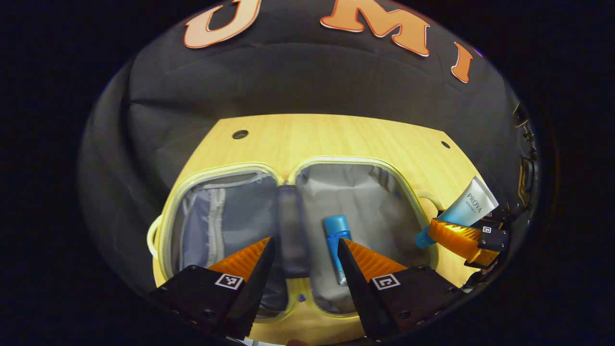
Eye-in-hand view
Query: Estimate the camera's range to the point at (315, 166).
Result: The estimated depth of the point at (315, 166) from the camera is 30.4 cm.
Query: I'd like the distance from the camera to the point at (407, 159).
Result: From the viewpoint of this photo, the point at (407, 159) is 42.7 cm away.
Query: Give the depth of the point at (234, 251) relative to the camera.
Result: The depth of the point at (234, 251) is 20.0 cm.
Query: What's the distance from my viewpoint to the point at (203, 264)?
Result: The point at (203, 264) has a depth from the camera of 17.5 cm.
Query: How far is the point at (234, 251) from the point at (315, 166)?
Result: The point at (234, 251) and the point at (315, 166) sit about 23.3 cm from each other.
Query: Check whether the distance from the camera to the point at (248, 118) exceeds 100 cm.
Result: No.
